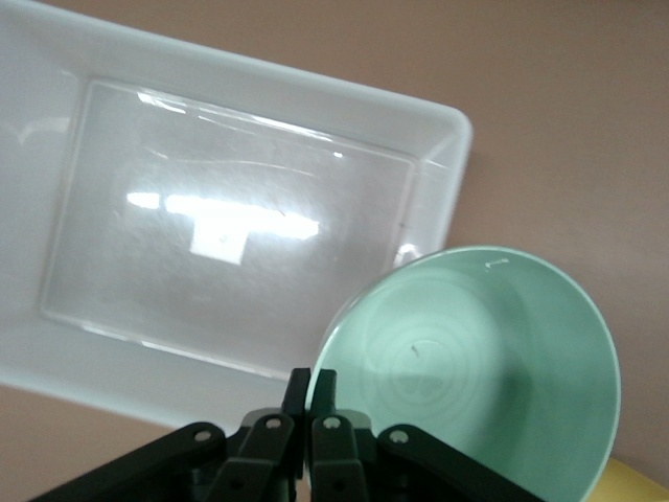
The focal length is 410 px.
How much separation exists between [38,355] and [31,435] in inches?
4.79

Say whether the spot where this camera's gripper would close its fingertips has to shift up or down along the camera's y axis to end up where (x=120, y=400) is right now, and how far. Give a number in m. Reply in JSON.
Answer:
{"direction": "down", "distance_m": 0.034}

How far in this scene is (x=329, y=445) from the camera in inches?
4.18

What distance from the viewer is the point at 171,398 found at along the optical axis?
0.287 metres

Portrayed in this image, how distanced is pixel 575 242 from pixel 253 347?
0.297 metres

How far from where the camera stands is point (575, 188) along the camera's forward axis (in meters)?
0.350

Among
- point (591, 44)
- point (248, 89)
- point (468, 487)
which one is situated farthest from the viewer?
point (591, 44)

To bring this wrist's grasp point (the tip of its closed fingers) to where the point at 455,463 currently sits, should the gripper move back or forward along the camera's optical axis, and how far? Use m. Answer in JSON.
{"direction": "back", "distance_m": 0.066}

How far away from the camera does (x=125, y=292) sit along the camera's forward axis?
35.4 cm

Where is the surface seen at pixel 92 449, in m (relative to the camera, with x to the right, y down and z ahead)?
(-0.222, 0.175, 0.363)

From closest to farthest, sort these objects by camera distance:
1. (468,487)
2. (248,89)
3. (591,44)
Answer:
(468,487), (248,89), (591,44)

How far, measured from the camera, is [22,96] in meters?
0.299

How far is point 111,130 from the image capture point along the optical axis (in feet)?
1.139

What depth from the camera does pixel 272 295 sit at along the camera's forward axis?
35.4cm

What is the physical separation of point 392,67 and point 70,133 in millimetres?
282

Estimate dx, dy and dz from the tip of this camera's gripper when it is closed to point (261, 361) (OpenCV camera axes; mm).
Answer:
(-57, 31, 193)

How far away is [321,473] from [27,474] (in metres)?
0.418

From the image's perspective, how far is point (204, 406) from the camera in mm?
289

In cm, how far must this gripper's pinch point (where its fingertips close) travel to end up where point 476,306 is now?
8.5

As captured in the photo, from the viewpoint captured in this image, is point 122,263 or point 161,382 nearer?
point 161,382

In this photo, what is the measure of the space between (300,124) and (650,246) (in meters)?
0.323

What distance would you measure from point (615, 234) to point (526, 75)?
158 mm

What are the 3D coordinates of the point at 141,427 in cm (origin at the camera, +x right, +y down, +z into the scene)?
(-17.7, 15.5, 36.2)

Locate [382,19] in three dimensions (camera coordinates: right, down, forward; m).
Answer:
(0.038, -0.202, 0.344)

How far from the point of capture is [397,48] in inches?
13.57

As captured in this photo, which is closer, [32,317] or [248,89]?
[248,89]
